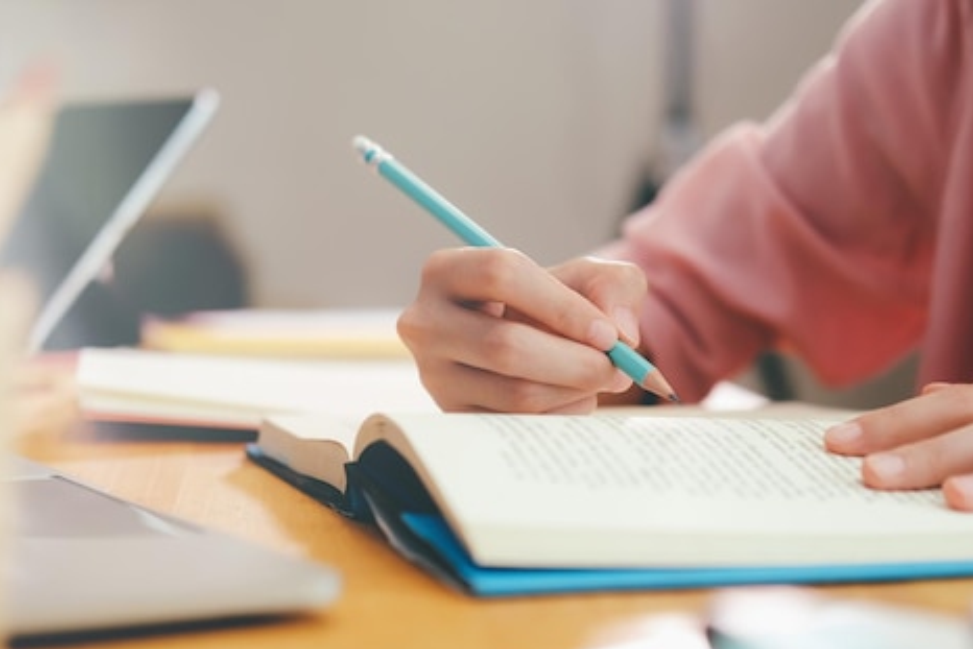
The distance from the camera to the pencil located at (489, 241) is 846 mm.
